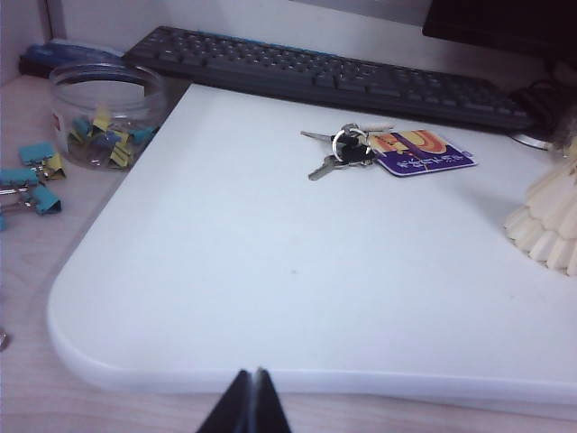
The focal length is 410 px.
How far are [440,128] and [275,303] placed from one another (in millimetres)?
325

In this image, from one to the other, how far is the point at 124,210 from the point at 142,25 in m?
0.389

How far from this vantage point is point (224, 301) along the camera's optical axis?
0.215 metres

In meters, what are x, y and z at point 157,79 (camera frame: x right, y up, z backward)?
(-0.140, 0.139, -0.416)

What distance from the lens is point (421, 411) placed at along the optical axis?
245mm

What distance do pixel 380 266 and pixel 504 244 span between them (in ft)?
0.355

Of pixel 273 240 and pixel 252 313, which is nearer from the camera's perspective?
pixel 252 313

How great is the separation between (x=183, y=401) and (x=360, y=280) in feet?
0.394

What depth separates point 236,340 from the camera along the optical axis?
198 mm

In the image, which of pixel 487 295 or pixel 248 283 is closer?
pixel 248 283

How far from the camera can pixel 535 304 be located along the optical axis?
25.5cm

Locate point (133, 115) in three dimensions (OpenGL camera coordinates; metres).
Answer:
(-0.148, 0.093, -0.374)

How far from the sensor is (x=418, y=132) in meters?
0.425

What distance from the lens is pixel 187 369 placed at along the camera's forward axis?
18.3 centimetres

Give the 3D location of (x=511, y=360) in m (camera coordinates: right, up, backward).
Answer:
(0.114, -0.075, -0.217)

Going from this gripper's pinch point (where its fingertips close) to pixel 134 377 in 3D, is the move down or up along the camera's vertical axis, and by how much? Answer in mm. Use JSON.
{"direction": "down", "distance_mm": 32}

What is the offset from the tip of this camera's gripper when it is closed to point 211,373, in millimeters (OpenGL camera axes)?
(-29, -32, -89)

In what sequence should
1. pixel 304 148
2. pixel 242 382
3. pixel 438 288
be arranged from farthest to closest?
pixel 304 148
pixel 438 288
pixel 242 382

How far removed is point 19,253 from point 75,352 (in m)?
0.146

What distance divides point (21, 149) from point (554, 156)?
1.734 feet

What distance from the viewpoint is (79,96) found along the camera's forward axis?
37.2 centimetres

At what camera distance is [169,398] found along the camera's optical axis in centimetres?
22.6

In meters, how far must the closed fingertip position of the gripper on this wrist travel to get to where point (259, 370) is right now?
0.098

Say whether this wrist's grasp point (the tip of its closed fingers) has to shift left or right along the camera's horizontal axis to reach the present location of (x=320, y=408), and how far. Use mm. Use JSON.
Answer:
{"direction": "right", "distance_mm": 23}

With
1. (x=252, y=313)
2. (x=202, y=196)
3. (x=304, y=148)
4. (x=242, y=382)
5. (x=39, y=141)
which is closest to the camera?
(x=242, y=382)

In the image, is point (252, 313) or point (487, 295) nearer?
point (252, 313)

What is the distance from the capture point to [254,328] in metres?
0.205
